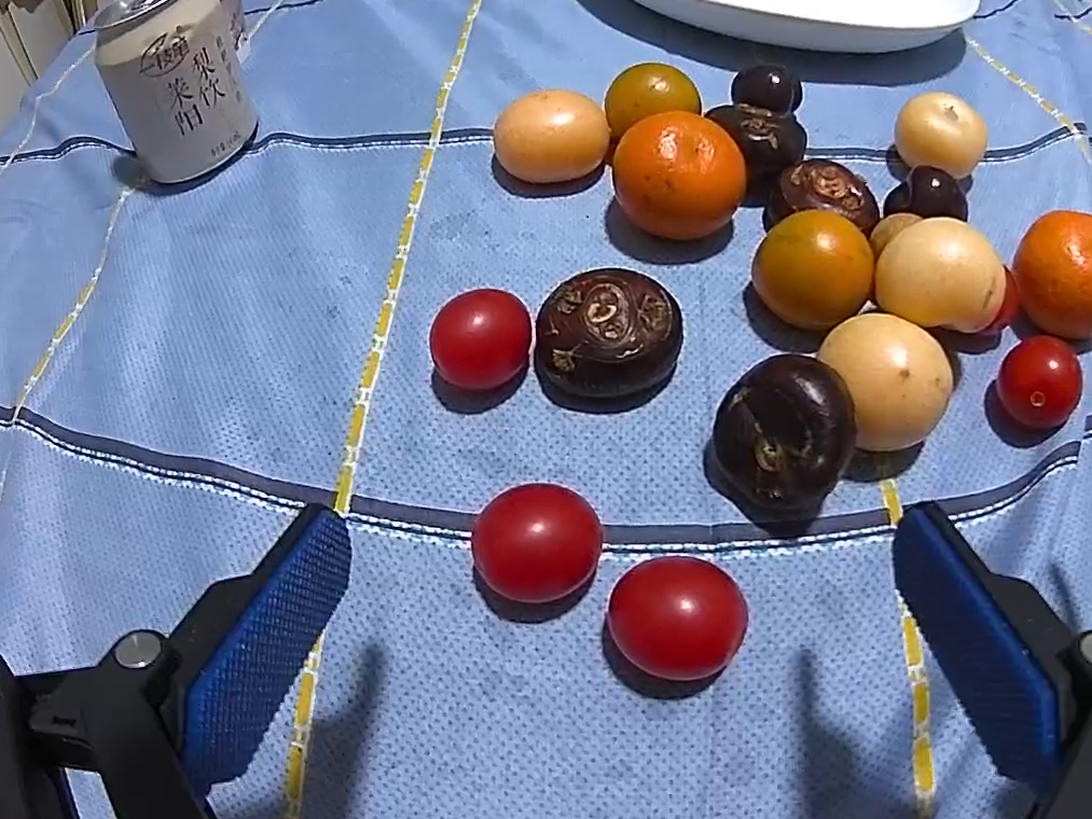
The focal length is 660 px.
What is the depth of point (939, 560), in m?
0.09
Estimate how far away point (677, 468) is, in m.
0.18
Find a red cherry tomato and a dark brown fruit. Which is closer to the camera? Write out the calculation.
Red cherry tomato: pixel (674, 615), depth ≈ 13.4 cm
Dark brown fruit: pixel (782, 426), depth ≈ 16.0 cm
Comparison: 13.4 < 16.0
Closer to the camera: red cherry tomato
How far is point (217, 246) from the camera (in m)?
0.24
